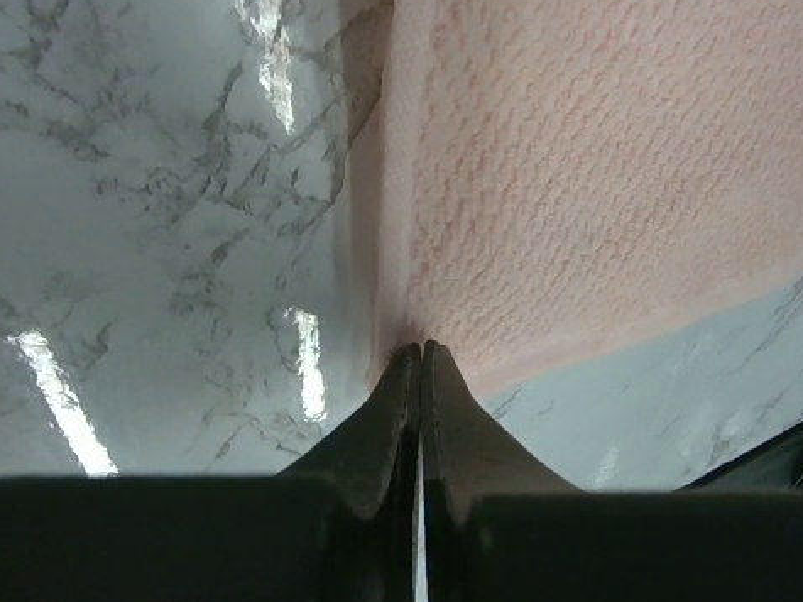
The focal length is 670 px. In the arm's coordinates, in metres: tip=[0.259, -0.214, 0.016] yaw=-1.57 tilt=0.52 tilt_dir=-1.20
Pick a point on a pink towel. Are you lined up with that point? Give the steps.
Pink towel: at (639, 90)
Spot straight below the gripper: (409, 345)
Gap right in the picture ≈ 0.055 m
Gap up in the picture ≈ 0.050 m
Picture right, in the arm's axes = (cos(yaw), sin(yaw)) = (cos(-1.57), sin(-1.57)) = (0.001, -1.000)
Picture up, in the arm's axes = (-sin(yaw), cos(yaw)) = (1.000, 0.001)
Move = gap right × picture right + gap up × picture up = 0.055 × (0.001, -1.000) + 0.050 × (1.000, 0.001) = (0.050, -0.055) m
New position = tip + move = (0.259, -0.214) + (0.050, -0.055) = (0.309, -0.269) m
Length of the move = √(0.050² + (-0.055)²) = 0.074 m
Lined up (within 0.02 m)? 0.074 ≥ 0.02, so no
